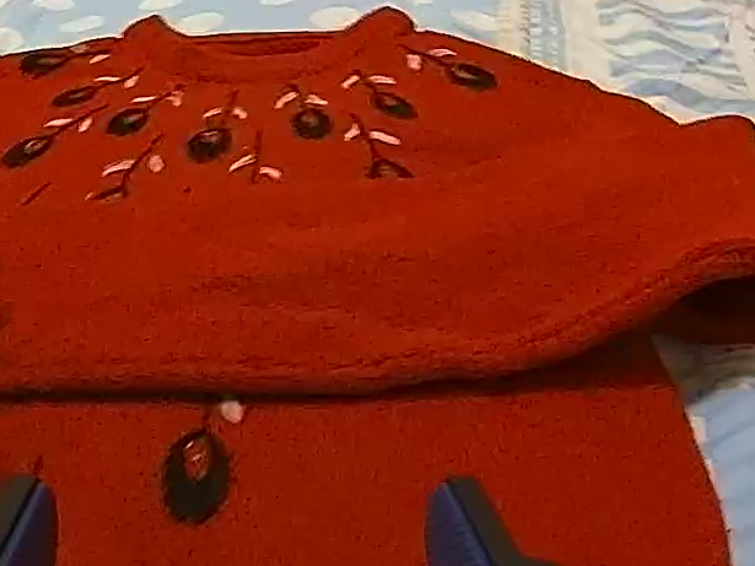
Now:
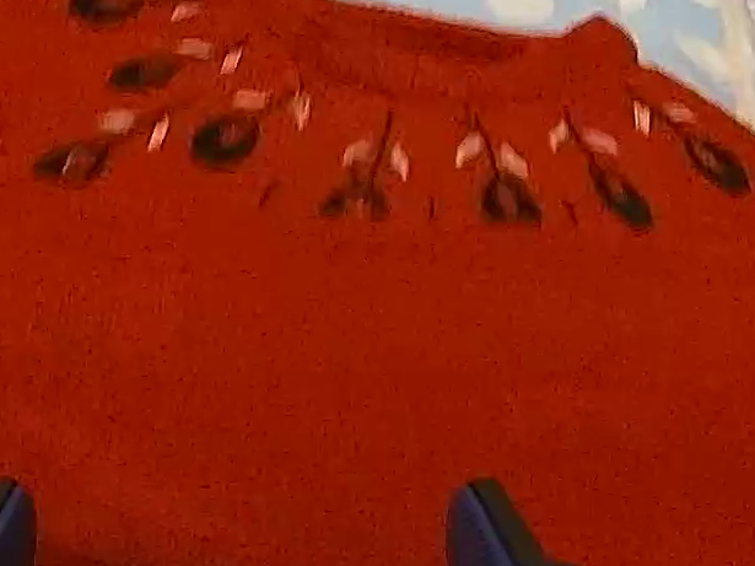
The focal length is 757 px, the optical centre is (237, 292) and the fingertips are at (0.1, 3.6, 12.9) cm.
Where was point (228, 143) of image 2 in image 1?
[130, 121]
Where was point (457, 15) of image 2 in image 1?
[284, 29]
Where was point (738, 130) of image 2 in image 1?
[493, 54]
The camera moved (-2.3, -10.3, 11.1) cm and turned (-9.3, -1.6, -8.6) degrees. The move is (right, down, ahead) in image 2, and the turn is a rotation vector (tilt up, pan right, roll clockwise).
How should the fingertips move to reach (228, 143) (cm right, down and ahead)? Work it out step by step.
In image 1: (130, 121)
Lens distortion: small
With the camera's turn undone = (130, 121) rotated by (9.3, 1.6, 8.6) degrees = (184, -27)
Disparity in y = -27 − 143 = -170 px
Pixels from centre = -27 − 292 = -319 px
Depth = (focal length × move down − pixels from centre × move ahead) / disparity = (757 × (-10.3) − (-319) × 11.1) / (-170) = (-7797.1 − (-3540.9)) / (-170) = -4256.2 / (-170) = 25.0 cm
Right of the camera = (x − centre x) × depth / focal length = (228 − 237) × 25.0 / 757 = -0.3 cm
Down from the camera = (y − centre y) × depth / focal length = (143 − 292) × 25.0 / 757 = -4.9 cm
Offset = (right, down, depth) − fingertips = (-0.3, -4.9, 25.0) − (0.1, 3.6, 12.9) = (-0.4, -8.5, 12.1) cm
Between the fingers? no
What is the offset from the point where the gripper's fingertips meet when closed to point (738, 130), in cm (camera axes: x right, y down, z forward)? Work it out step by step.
In image 1: (493, 54)
Lens distortion: significant, but it mostly cancels in the depth
With the camera's turn undone = (493, 54) rotated by (9.3, 1.6, 8.6) degrees = (579, -45)
Disparity in y = -45 − 130 = -175 px
Pixels from centre = -45 − 292 = -337 px
Depth = (focal length × move down − pixels from centre × move ahead) / disparity = (757 × (-10.3) − (-337) × 11.1) / (-175) = (-7797.1 − (-3740.7)) / (-175) = -4056.4 / (-175) = 23.2 cm
Right of the camera ≈ 18.7 cm
Down from the camera ≈ -6.0 cm
Offset = (right, down, depth) − fingertips = (18.7, -6.0, 23.2) − (0.1, 3.6, 12.9) = (18.6, -9.6, 10.3) cm
Between the fingers? no
